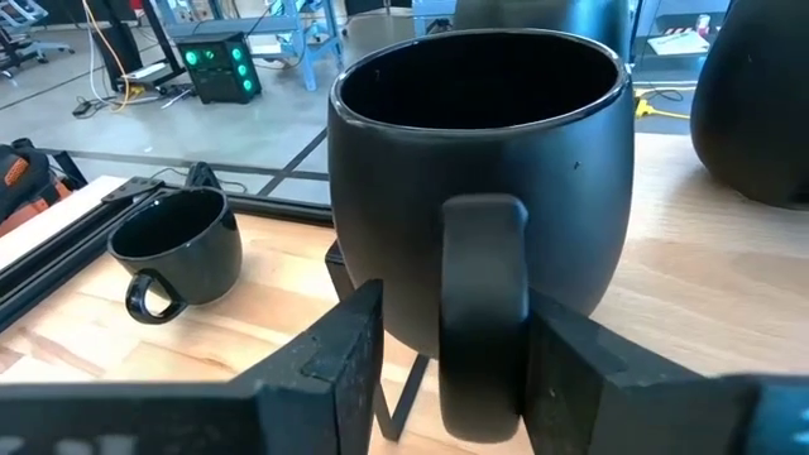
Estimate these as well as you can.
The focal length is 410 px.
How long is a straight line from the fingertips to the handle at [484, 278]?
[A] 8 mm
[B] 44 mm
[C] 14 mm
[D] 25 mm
D

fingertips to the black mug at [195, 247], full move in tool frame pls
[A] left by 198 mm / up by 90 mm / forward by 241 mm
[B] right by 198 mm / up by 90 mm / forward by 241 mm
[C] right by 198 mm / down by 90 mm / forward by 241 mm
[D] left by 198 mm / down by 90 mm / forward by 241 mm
D

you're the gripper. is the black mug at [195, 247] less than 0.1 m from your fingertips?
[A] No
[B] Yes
A

